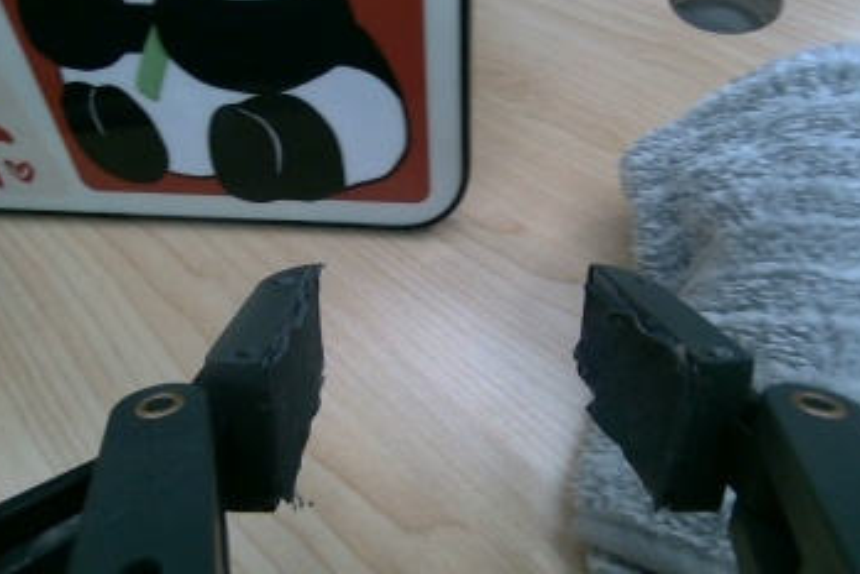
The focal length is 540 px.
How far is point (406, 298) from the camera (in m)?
0.197
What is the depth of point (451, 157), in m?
0.188
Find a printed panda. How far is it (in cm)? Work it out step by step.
Location: (226, 72)
Opposite edges: (65, 91), (399, 91)
Apparent size = 399 - 65 = 334 px
Physical size ≈ 11.9 cm
Distance from the camera = focal length * physical size / apparent size = 540 * 11.9 / 334 = 19.2 cm
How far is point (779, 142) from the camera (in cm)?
13.4
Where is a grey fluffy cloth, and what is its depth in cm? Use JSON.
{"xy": [779, 184], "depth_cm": 13.0}
